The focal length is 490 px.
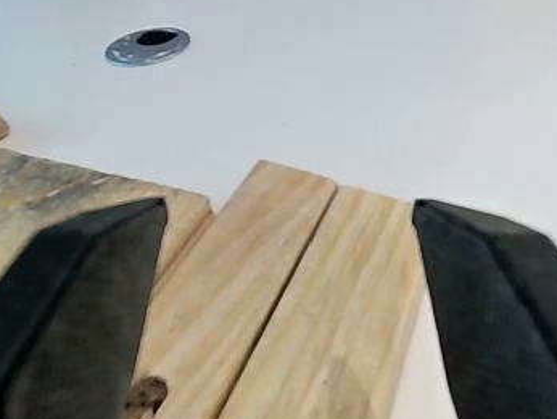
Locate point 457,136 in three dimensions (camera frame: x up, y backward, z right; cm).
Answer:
(3.4, -22.3, 8.2)

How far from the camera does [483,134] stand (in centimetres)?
22.2

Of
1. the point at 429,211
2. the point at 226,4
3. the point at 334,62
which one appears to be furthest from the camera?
the point at 226,4

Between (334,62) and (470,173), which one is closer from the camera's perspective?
(470,173)

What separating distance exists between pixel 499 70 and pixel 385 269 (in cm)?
17.4

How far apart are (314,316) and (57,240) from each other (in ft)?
0.265

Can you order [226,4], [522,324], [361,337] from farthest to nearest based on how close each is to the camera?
[226,4] > [361,337] > [522,324]

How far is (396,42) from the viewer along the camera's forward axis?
30.4 centimetres

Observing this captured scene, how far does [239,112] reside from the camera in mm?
259

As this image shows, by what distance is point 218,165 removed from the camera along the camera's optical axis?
0.225 metres

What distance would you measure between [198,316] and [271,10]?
0.961ft

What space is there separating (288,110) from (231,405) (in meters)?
0.169

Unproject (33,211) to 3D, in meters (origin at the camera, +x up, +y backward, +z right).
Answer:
(-0.001, -0.173, -0.087)

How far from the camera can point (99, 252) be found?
73mm

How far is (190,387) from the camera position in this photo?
0.407 ft

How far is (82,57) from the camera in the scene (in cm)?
33.4

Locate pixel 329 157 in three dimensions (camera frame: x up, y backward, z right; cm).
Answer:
(2.4, -22.1, 2.3)

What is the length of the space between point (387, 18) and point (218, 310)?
0.883ft

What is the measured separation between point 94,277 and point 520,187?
0.570ft

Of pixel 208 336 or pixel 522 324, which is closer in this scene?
pixel 522 324

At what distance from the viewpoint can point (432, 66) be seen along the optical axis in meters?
0.275

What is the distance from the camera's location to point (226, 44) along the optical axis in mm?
328
